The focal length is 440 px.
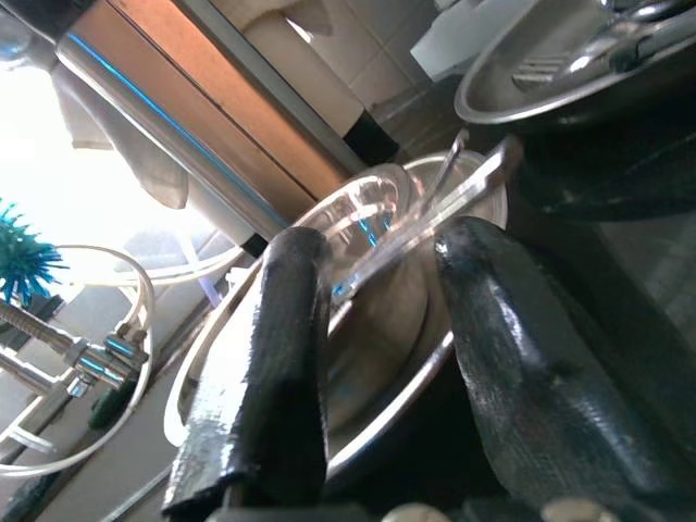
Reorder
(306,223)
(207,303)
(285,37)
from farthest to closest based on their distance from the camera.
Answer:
(207,303) > (285,37) > (306,223)

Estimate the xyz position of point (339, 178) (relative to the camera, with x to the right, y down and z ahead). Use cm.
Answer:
(-0.4, -6.1, 36.0)

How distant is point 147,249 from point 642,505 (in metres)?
0.55

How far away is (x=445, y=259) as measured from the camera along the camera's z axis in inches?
3.33

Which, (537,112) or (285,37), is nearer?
(537,112)

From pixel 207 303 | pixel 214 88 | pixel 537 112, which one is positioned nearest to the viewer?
pixel 537 112

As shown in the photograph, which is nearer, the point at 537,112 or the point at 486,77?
the point at 537,112

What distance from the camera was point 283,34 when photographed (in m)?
0.43

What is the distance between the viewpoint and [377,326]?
0.481 ft

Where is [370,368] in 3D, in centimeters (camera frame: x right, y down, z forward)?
(0.9, 3.8, 14.6)

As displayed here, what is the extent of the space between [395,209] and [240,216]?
21.2 cm

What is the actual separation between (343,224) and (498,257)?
0.503ft

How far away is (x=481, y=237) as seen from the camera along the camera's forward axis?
79mm

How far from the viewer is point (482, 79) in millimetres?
264

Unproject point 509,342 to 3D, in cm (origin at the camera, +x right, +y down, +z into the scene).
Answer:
(2.4, 1.3, 6.4)

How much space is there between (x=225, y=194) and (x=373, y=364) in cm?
24.8

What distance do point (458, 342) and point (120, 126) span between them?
420 millimetres

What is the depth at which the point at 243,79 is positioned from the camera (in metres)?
0.33

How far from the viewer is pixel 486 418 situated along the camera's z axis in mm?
68

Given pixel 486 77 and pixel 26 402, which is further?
pixel 26 402

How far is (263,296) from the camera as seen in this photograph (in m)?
0.07

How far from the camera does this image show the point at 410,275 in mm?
150
